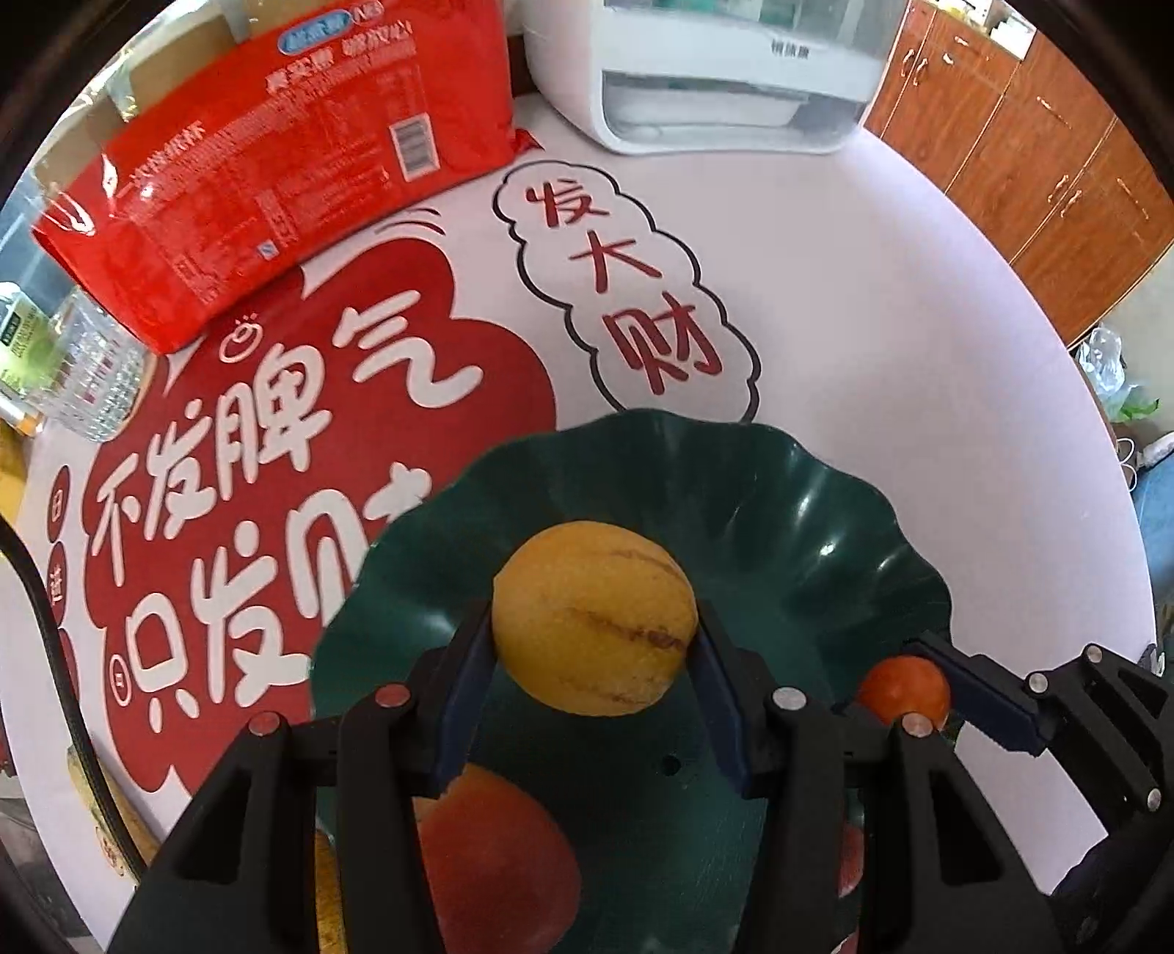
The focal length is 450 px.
For the yellow melon-like fruit at (593, 607), the width is 5 cm.
A straight line from the green plate at (813, 577) to the yellow melon-like fruit at (593, 607) would be 9 cm long.
In this photo, of the yellow melon-like fruit at (593, 607) and the green plate, the one closer to the camera is the yellow melon-like fruit.
